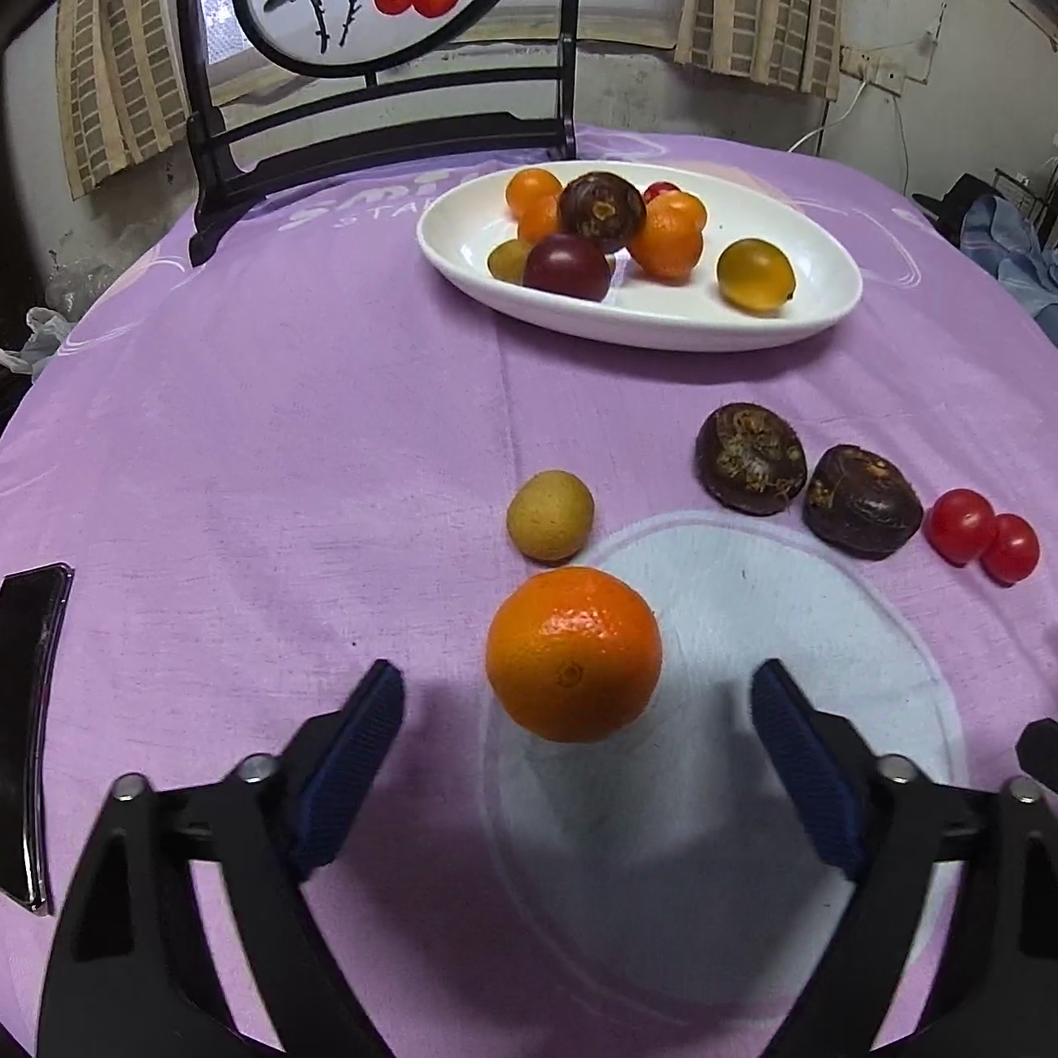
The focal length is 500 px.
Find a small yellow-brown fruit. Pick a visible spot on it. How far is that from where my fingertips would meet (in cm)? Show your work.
Where the fingertips would meet: at (574, 666), depth ≈ 13.1 cm
Small yellow-brown fruit: at (551, 516), depth ≈ 14.3 cm
Forward = object depth − fingertip depth = 14.3 − 13.1 = 1.2 cm
Right of the fingertips ≈ -0.7 cm
Down from the fingertips ≈ -4.0 cm
Total distance = √(forward² + right² + down²) = √(1.2² + (-0.7)² + (-4.0)²) = 4.2 cm
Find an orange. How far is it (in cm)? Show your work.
Location: (575, 656)
Edges: (485, 655), (662, 655)
Size in pixels = 662 − 485 = 177 px
True size ≈ 4.2 cm
Distance from the camera = focal length × true size ÷ size in pixels = 500 × 4.2 ÷ 177 = 11.9 cm
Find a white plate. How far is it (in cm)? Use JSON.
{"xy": [665, 330], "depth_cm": 17.8}
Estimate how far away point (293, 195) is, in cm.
35.8
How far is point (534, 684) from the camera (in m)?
0.109
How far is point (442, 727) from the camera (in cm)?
12.7
